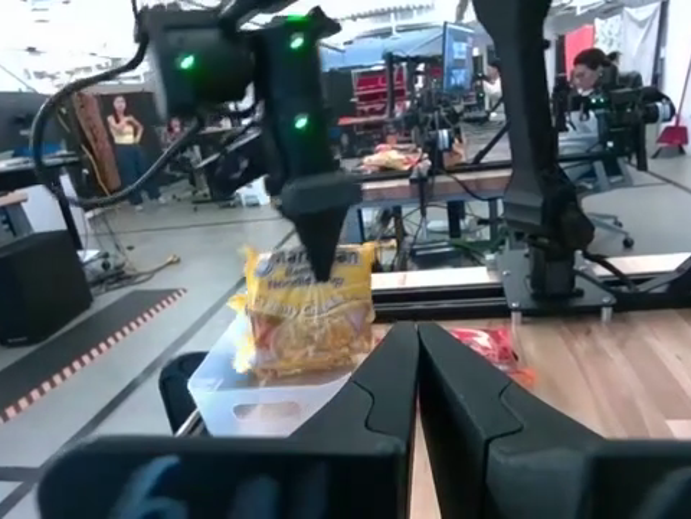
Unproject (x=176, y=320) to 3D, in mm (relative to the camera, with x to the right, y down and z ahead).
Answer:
(-1072, 390, 3043)

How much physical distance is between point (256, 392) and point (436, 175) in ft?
4.552

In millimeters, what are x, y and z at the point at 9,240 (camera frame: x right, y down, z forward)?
(-2354, -137, 3415)

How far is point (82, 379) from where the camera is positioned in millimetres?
2486

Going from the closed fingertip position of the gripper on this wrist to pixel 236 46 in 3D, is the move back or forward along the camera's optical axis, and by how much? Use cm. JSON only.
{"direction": "forward", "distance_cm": 23.5}

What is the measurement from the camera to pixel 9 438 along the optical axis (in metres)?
2.094

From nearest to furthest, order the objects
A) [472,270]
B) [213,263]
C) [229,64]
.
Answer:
[229,64] < [472,270] < [213,263]

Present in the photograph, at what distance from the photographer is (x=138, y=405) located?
2174 mm

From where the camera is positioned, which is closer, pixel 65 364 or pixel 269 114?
pixel 269 114

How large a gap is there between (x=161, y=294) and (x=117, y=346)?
760 millimetres

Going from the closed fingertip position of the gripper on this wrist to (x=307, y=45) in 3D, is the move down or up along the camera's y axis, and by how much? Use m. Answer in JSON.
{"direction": "up", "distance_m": 0.183}

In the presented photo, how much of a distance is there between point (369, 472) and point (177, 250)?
4866 millimetres

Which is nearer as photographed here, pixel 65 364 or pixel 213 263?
pixel 65 364

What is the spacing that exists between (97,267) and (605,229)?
4.022 metres

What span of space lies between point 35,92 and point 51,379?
2.905 metres

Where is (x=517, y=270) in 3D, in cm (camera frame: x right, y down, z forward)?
(25.0, 1.5, 66.0)

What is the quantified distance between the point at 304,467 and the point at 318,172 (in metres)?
0.350

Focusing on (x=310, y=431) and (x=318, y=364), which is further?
(x=318, y=364)

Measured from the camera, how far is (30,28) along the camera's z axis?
4472 millimetres

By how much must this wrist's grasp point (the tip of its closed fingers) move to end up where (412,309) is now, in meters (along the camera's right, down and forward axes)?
(0.072, 0.046, 0.510)

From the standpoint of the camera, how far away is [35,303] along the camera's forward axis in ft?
9.919

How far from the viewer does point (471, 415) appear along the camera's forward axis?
64mm

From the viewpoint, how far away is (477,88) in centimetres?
298.7

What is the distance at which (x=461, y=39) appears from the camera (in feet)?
9.570

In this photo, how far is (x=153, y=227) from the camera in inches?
213.74

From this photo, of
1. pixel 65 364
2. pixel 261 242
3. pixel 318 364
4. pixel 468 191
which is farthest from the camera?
pixel 261 242

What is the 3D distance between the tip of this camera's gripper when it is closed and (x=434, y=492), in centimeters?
29.2
